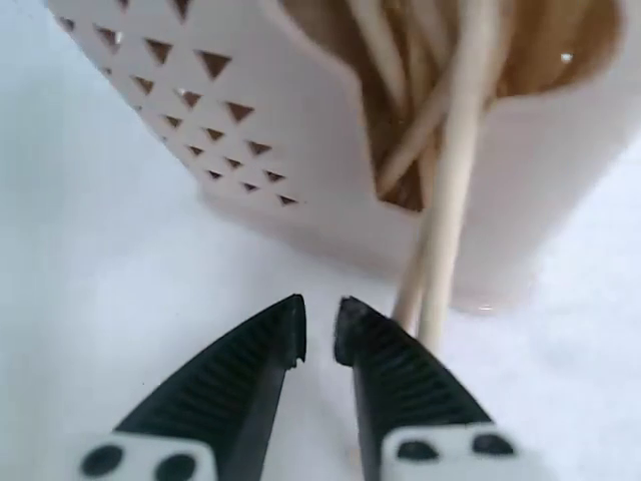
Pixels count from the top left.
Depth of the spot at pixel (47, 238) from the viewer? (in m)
0.221 metres

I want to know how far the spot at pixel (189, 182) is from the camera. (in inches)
8.7 inches

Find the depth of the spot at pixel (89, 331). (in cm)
19.8 centimetres

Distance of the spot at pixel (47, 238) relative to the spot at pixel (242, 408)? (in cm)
17.8 centimetres

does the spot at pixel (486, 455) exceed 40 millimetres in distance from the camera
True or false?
true

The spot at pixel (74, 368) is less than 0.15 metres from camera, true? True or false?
false

